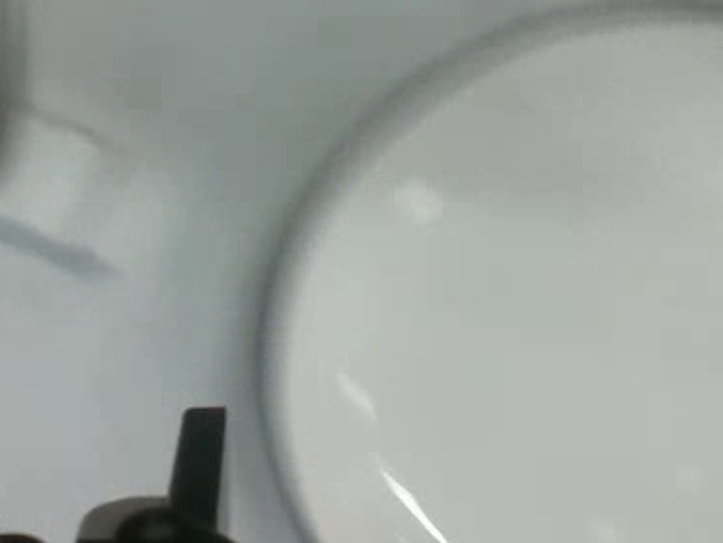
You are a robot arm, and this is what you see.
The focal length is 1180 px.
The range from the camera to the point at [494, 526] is 310 millimetres.
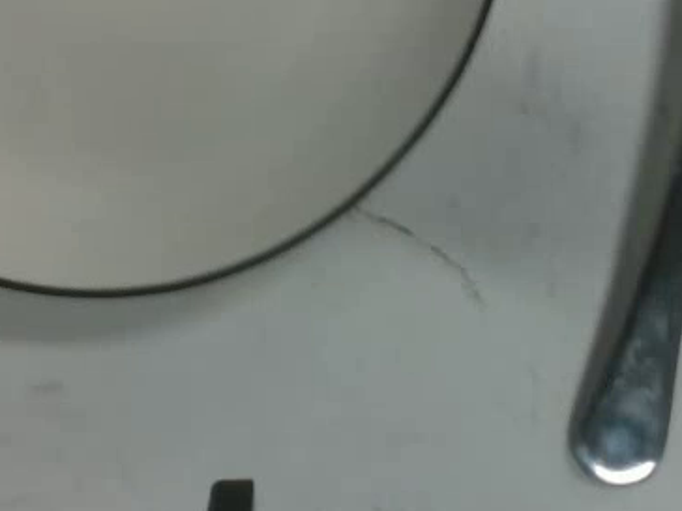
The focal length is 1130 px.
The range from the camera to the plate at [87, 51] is 276 millimetres.
